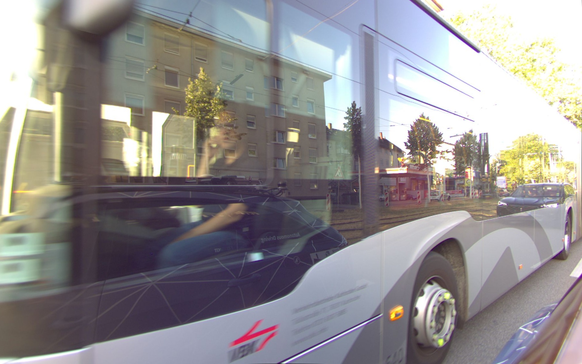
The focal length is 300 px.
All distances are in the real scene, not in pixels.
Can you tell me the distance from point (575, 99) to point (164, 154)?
162 feet

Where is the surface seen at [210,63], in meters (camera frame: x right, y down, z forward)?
(-0.30, -0.44, 1.19)

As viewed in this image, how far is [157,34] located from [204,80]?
22 centimetres

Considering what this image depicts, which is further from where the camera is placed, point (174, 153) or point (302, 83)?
point (302, 83)

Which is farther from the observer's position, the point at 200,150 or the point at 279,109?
the point at 279,109

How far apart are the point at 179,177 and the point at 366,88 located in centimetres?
112

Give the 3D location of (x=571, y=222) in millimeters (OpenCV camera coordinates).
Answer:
(5888, 879, 6223)

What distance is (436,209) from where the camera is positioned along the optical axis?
4.38 m

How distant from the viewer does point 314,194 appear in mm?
4901

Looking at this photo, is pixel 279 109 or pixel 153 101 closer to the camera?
pixel 153 101

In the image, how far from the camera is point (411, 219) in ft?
17.5

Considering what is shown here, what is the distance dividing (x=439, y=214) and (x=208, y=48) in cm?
412

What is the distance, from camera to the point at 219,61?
1312 millimetres

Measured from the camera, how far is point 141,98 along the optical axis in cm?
107

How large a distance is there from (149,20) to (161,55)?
138 millimetres

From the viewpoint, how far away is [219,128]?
3.55ft

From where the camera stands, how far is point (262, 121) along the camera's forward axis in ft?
4.22

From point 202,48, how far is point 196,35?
4 centimetres

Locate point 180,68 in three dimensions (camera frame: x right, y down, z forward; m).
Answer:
(-0.39, -0.38, 1.10)

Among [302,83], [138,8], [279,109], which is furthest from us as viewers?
[302,83]

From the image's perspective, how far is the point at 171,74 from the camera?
124 cm

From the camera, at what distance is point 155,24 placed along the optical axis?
1.06m

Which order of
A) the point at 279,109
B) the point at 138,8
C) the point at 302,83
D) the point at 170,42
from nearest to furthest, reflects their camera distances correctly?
1. the point at 138,8
2. the point at 170,42
3. the point at 279,109
4. the point at 302,83
